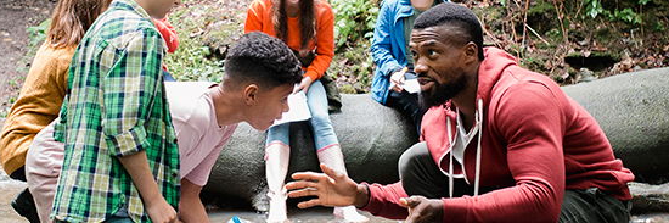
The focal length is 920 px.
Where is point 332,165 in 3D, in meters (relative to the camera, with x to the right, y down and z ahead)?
(-0.01, 0.33, 5.57)

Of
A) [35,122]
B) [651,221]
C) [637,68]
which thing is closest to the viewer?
[35,122]

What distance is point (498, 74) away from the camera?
285 centimetres

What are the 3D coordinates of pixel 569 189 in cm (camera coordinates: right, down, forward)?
(74, 25, 297)

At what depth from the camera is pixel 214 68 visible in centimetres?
790

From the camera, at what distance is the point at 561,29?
805cm

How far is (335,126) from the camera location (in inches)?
234

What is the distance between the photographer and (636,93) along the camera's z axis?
6302 millimetres

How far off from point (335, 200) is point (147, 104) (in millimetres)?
646

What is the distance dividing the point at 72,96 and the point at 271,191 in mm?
3078

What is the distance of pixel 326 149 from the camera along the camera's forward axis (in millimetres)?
5643

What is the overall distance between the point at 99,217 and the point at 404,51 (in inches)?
151

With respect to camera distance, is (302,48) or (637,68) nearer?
(302,48)

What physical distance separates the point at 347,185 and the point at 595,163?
2.72ft

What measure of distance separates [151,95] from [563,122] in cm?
126

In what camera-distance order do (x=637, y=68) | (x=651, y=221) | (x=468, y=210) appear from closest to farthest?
(x=468, y=210), (x=651, y=221), (x=637, y=68)

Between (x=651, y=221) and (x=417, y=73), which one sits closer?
(x=417, y=73)

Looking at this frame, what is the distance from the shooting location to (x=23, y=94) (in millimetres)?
3991

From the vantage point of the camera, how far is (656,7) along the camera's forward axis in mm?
8373

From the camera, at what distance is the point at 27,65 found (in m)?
10.2

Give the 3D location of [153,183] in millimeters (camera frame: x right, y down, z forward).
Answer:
(-494, 196, 2475)

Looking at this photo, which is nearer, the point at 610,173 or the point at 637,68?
the point at 610,173

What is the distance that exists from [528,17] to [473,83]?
550cm
